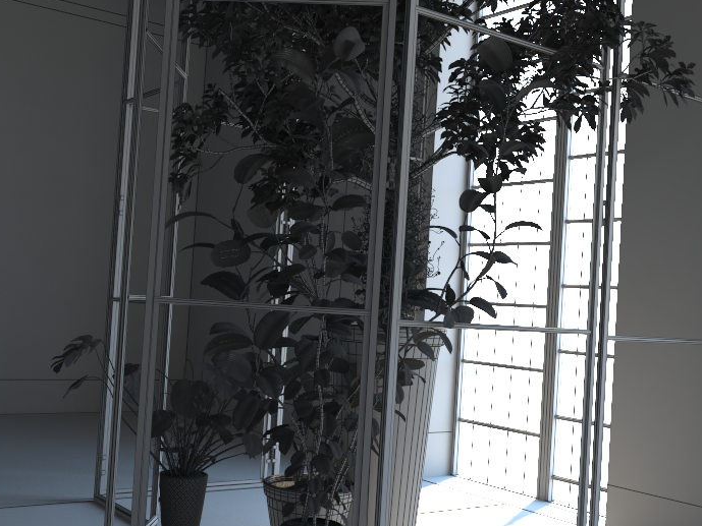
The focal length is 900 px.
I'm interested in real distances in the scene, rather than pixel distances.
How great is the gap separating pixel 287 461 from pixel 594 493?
321 centimetres

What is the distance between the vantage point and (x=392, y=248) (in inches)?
125

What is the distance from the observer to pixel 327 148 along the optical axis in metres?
3.70

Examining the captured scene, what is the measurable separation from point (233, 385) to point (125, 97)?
7.00ft

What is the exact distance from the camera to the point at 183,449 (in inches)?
157

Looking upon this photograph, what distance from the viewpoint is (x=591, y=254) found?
384 centimetres

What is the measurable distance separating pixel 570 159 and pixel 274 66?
287 cm

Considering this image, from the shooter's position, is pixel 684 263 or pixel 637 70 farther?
pixel 684 263

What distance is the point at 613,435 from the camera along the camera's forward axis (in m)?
4.89

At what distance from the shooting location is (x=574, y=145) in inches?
235

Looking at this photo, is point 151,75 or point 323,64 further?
point 151,75

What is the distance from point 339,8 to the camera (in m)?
3.87

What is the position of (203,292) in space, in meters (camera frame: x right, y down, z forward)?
(-1.48, 0.30, 8.98)

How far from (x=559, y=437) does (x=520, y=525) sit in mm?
892

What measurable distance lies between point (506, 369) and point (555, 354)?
1.52 ft

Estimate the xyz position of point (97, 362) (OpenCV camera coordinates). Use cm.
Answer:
(-244, 96, 858)

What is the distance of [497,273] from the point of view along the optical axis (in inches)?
252

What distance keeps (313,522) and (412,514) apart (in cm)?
77

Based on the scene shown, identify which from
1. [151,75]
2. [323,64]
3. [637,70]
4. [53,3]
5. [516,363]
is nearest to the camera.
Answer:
[323,64]

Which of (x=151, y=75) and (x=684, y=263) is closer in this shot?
(x=684, y=263)

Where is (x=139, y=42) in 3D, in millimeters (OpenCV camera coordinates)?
(-861, -899, 3639)

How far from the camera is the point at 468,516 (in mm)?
5283

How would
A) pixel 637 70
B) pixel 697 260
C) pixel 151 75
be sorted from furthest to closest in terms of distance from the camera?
pixel 151 75, pixel 697 260, pixel 637 70
